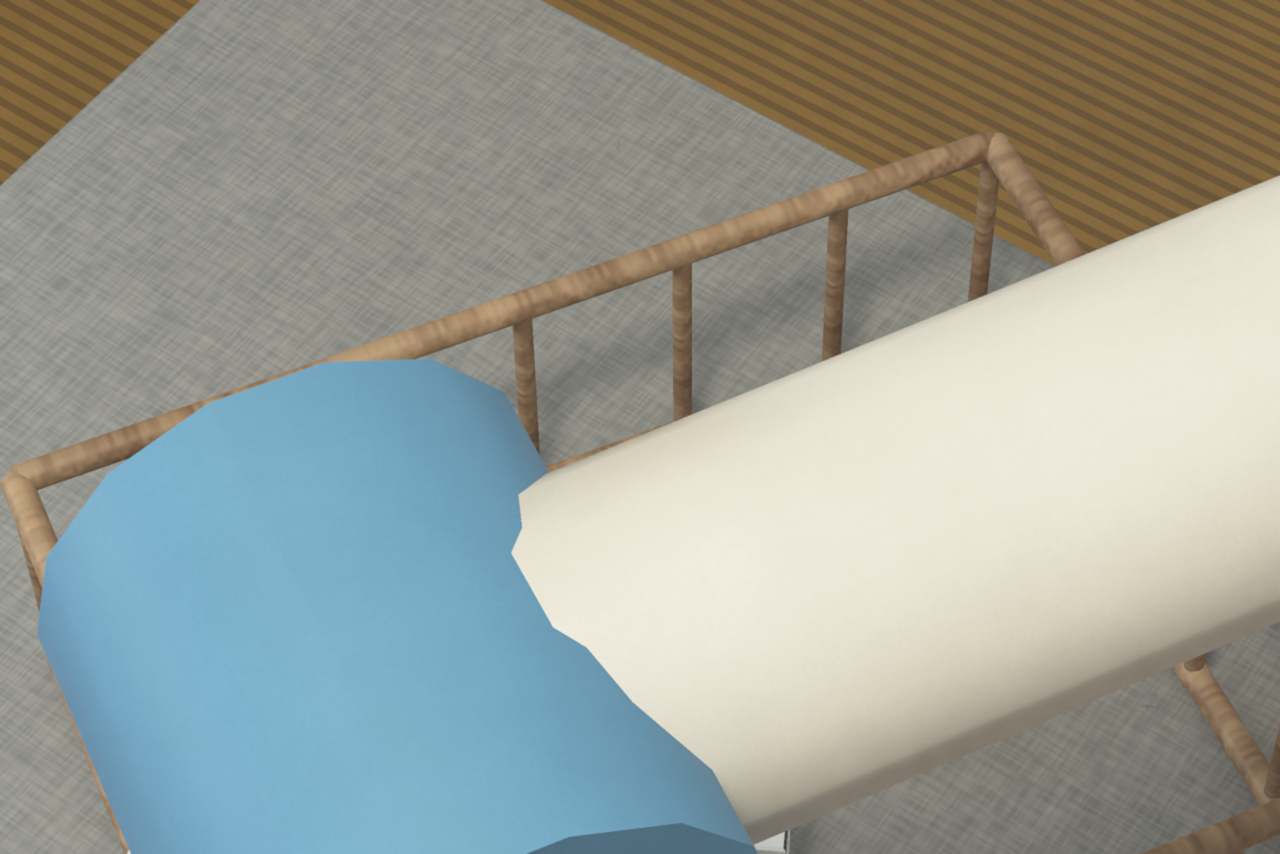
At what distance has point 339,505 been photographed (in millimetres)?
566

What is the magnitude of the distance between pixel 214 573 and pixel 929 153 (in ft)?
1.73

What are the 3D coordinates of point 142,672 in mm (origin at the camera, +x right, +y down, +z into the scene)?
(-79, 39, 568)

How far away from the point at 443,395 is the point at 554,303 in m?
0.44

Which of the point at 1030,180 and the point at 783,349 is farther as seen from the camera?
the point at 783,349

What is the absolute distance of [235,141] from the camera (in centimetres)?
119.4

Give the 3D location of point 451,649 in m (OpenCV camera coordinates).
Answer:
(-0.029, 0.034, 0.550)

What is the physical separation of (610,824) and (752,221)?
1.713ft

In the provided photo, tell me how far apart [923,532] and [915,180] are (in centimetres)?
49.7

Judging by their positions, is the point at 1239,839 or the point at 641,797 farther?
the point at 1239,839

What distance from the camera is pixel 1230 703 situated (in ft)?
3.43

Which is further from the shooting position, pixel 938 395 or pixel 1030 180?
pixel 1030 180

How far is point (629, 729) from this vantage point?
55.1cm

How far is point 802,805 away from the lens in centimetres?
58.1

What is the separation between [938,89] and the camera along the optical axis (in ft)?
7.85

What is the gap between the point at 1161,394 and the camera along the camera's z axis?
574 mm

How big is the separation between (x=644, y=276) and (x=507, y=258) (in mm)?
136

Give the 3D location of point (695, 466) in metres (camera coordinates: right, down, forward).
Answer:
(0.009, 0.006, 0.576)

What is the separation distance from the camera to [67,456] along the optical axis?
0.99 metres

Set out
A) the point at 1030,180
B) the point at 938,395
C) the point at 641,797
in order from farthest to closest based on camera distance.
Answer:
the point at 1030,180 > the point at 938,395 > the point at 641,797

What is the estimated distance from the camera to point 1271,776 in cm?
101.7

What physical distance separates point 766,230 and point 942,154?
59 mm

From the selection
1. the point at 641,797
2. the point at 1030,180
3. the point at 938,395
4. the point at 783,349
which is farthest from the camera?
the point at 783,349
